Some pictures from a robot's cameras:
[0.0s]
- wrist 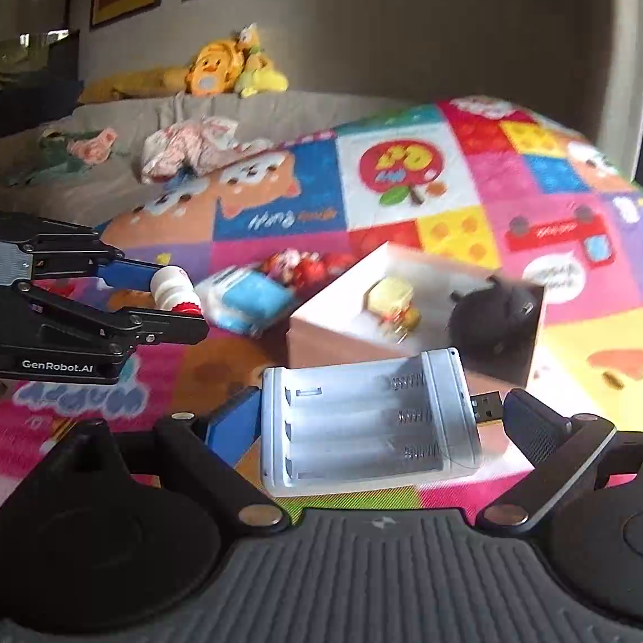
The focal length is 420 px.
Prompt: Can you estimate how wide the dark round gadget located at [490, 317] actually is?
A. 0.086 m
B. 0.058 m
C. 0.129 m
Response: A.

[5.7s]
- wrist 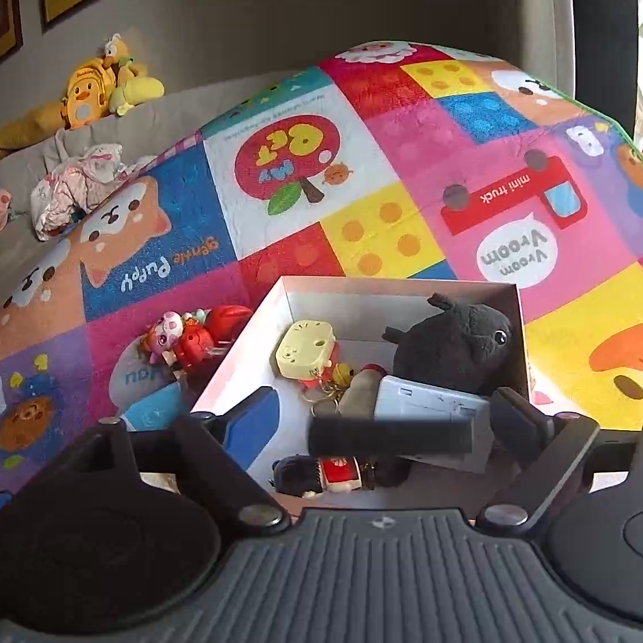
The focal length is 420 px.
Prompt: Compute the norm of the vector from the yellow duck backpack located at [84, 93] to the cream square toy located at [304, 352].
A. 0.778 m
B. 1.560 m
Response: B.

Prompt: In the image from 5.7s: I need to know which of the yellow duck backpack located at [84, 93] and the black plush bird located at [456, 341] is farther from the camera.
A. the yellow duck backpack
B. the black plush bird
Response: A.

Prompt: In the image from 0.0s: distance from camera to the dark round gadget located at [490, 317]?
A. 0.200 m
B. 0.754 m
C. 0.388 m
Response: C.

